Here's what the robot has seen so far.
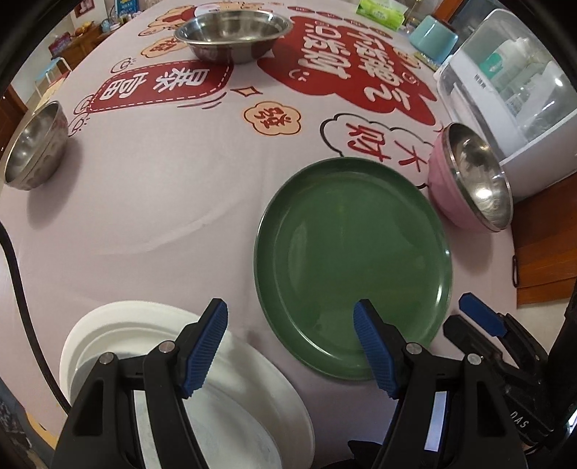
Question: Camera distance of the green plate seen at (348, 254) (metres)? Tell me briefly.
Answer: Somewhere near 0.167 m.

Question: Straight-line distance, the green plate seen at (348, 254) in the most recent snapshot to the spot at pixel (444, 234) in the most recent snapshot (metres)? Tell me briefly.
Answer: That's roughly 0.099 m.

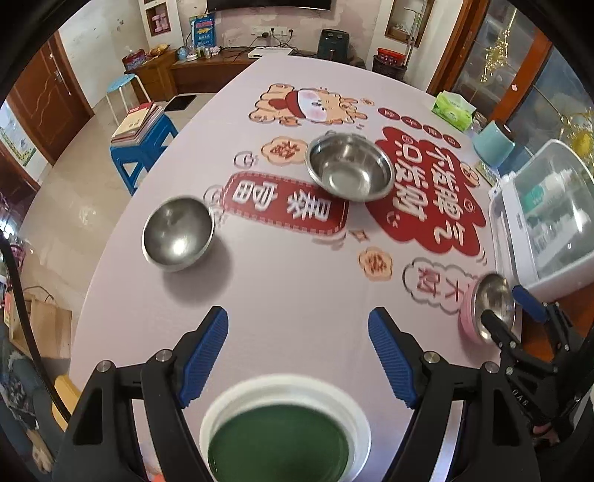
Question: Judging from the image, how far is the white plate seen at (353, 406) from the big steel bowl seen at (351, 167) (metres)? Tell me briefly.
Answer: My estimate is 0.383 m.

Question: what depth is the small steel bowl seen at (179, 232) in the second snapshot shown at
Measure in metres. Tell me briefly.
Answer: The depth is 0.301 m.

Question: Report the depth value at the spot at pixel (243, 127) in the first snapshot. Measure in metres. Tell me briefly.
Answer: It's roughly 0.190 m from the lens.

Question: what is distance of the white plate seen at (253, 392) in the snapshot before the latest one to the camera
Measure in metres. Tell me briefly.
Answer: Close to 0.119 m.

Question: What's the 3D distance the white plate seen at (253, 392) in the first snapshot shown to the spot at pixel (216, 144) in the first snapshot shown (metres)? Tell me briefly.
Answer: It's about 0.196 m.

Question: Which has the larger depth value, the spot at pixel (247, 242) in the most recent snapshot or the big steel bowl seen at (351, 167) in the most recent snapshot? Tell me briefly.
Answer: I think the big steel bowl seen at (351, 167) in the most recent snapshot.

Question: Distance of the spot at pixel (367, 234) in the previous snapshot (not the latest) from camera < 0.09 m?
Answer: No

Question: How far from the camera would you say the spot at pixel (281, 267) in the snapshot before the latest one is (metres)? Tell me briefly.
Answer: Looks like 0.156 m.

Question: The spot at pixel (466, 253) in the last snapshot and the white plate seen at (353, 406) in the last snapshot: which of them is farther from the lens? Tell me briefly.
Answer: The spot at pixel (466, 253) in the last snapshot sits farther back.

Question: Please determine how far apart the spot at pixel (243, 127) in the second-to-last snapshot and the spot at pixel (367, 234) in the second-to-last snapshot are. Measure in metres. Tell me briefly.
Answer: Roughly 0.145 m in a straight line.

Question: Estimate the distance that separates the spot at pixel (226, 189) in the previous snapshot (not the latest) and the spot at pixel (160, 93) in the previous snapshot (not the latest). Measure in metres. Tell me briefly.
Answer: About 0.163 m, straight-line.

